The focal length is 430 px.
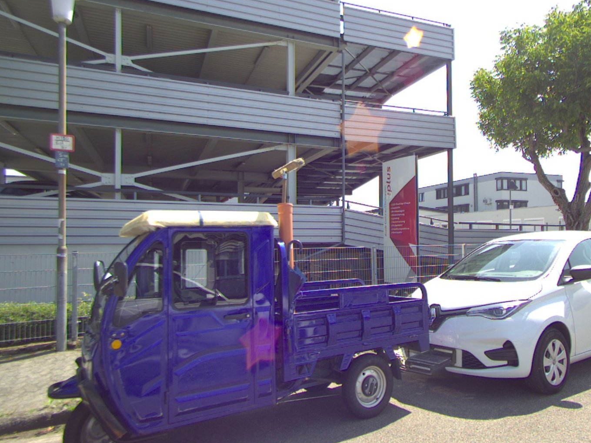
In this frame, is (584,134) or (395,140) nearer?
(395,140)

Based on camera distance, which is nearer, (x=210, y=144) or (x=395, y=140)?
(x=210, y=144)

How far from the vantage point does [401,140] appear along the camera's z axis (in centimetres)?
1386

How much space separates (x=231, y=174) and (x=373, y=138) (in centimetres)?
872

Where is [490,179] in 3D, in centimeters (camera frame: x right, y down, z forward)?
(3132, -647, 6641)

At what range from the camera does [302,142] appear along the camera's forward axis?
13.0 metres

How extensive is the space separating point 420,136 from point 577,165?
21.7 ft

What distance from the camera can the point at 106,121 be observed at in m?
11.4

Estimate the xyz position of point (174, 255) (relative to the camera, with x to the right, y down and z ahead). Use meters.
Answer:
(-0.80, 0.22, 2.95)

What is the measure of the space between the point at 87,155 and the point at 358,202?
9.07 metres

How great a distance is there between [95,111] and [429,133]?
32.7ft

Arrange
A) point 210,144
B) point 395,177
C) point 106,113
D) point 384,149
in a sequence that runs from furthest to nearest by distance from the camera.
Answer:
point 384,149 → point 210,144 → point 106,113 → point 395,177

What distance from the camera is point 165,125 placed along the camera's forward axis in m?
11.7

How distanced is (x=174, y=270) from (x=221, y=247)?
1.18ft

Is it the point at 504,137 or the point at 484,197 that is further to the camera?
the point at 484,197

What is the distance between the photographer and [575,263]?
5.09 metres

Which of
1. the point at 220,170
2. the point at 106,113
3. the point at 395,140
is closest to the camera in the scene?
the point at 106,113

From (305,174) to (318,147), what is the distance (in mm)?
6097

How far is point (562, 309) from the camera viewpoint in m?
4.08

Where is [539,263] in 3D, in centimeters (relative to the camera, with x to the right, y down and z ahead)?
(336, 56, 564)

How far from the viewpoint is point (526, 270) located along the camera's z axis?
5.76 metres

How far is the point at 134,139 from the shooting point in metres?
13.8

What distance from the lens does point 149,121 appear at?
1153 centimetres
